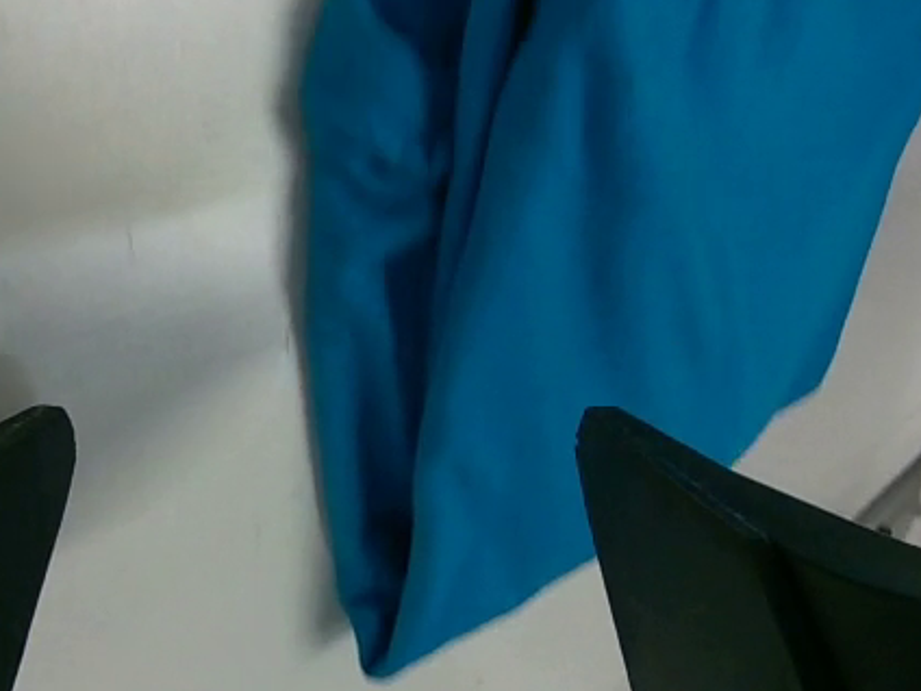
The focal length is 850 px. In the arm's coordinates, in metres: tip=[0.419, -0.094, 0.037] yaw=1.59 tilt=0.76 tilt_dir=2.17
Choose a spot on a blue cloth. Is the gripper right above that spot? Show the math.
Blue cloth: at (607, 129)
Going straight down, the gripper lands at: (226, 352)
Gap right in the picture ≈ 0.060 m
Gap up in the picture ≈ 0.043 m
Picture right, in the arm's axes = (cos(yaw), sin(yaw)) = (cos(1.59), sin(1.59)) = (-0.019, 1.000)
Picture up, in the arm's axes = (-sin(yaw), cos(yaw)) = (-1.000, -0.019)
Move = gap right · picture right + gap up · picture up = 0.060 · (-0.019, 1.000) + 0.043 · (-1.000, -0.019) = (-0.044, 0.059) m
Target = tip + move = (0.419, -0.094) + (-0.044, 0.059) = (0.375, -0.035) m
Length of the move = √((-0.044)² + 0.059²) = 0.074 m
Lined up (within 0.02 m)? 0.074 ≥ 0.02, so no
